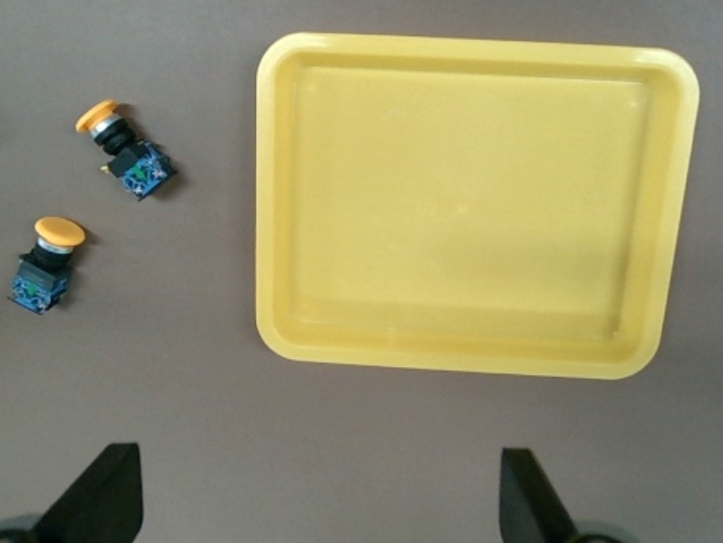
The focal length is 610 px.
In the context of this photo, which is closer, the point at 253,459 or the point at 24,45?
the point at 24,45

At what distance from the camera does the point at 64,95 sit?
0.50 metres

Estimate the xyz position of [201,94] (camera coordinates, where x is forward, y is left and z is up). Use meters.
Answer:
(0.494, 0.130, 0.145)

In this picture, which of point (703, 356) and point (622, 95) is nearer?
point (622, 95)

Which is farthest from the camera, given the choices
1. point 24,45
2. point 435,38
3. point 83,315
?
point 83,315

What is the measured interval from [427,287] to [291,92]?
0.20 meters

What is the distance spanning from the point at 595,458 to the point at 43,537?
529 mm

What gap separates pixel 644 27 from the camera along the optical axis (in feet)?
1.50

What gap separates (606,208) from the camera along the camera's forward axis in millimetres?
496

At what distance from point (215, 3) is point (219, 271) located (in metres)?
0.22

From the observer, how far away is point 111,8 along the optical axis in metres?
0.48

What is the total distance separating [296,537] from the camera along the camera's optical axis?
1.964ft

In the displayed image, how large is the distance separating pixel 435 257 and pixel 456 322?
6.0 cm

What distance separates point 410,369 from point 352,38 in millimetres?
281

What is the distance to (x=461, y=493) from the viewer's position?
0.57 m

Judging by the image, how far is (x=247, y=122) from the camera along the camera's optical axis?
49.8 centimetres

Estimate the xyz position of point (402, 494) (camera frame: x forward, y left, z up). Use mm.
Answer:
(579, -38, -207)

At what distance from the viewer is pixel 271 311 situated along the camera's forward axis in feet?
1.68

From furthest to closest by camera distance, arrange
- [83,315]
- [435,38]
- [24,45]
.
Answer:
[83,315]
[24,45]
[435,38]

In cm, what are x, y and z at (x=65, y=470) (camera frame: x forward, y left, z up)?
(59.7, 28.4, -19.1)

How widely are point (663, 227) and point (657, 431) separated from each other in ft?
0.63

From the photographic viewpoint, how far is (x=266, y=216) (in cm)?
49.0

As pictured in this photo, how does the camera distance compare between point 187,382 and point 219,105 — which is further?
point 187,382
